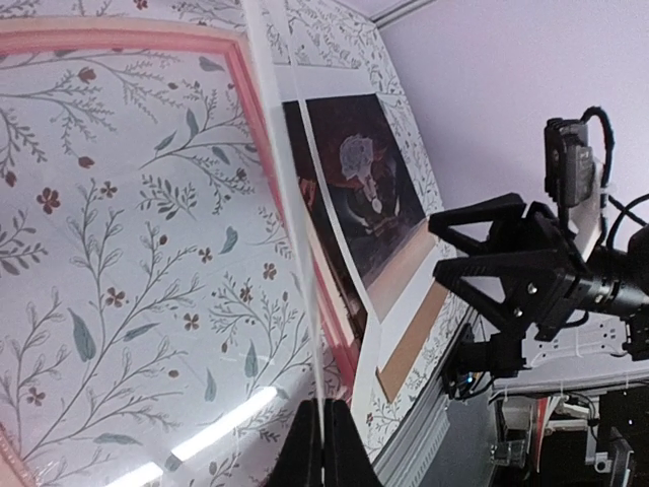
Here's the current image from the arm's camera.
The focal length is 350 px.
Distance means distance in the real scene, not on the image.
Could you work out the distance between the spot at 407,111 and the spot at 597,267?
My estimate is 23.1 inches.
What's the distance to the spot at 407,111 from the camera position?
Somewhere near 27.7 inches.
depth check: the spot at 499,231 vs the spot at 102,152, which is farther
I think the spot at 499,231.
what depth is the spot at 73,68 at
About 7.7 inches from the camera.
